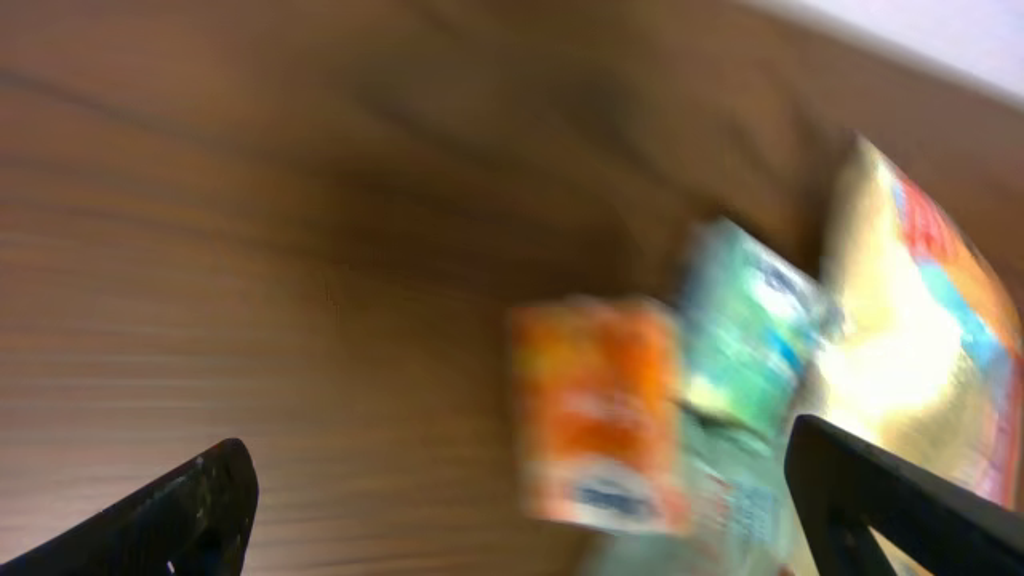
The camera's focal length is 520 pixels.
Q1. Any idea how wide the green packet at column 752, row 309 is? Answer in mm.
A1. 54 mm

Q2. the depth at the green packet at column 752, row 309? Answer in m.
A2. 0.205 m

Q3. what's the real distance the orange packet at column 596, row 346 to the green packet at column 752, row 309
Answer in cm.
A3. 7.1 cm

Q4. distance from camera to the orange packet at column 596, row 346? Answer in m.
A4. 0.182 m

